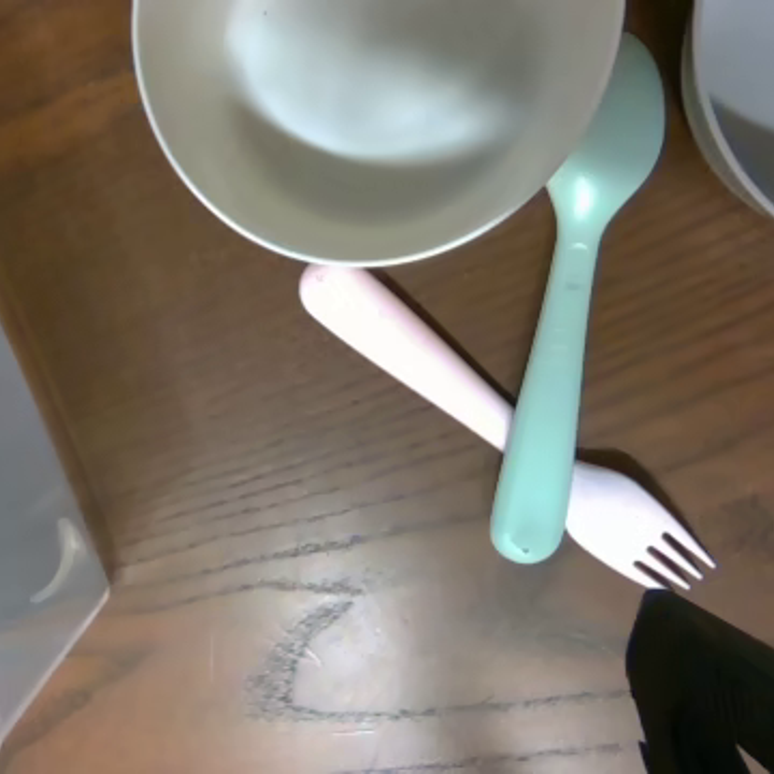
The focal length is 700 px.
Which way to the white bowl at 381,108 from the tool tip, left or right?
right
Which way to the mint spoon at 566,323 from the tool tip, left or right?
right
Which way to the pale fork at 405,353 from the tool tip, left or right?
right
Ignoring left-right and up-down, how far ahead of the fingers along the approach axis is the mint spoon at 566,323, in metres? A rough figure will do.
0.13 m
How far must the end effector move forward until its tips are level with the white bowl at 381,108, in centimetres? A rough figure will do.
16 cm
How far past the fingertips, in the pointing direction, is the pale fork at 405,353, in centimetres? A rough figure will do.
14 cm
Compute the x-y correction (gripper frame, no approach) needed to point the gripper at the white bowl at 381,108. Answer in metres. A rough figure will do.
right by 0.03 m, up by 0.06 m
